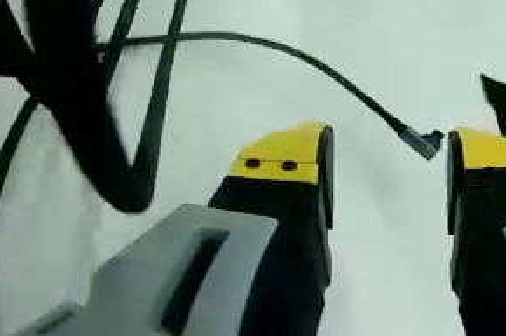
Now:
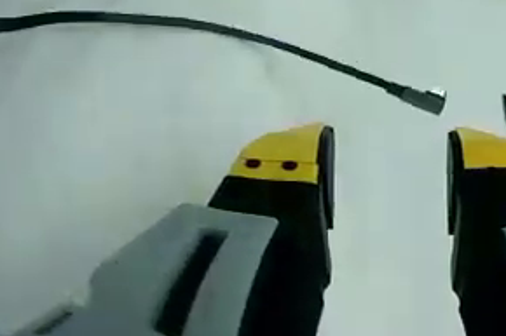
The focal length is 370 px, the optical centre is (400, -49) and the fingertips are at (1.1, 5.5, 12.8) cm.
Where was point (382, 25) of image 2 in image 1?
[341, 21]
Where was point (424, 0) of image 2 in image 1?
out of view
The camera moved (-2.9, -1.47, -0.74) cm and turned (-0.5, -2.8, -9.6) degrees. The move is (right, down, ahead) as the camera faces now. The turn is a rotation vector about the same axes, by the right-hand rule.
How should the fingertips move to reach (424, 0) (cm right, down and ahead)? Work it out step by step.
Same point in image 1: out of view, so can't triangulate
Depth ≈ 39.7 cm
Right of the camera = (x − centre x) × depth ÷ focal length = (424 − 400) × 39.7 ÷ 370 = 2.6 cm
Down from the camera = (y − centre y) × depth ÷ focal length = (0 − (-49)) × 39.7 ÷ 370 = 5.3 cm
Offset = (right, down, depth) − fingertips = (2.6, 5.3, 39.7) − (1.1, 5.5, 12.8) = (1.5, -0.2, 26.9) cm
Would the fingertips close on that exact spot? no
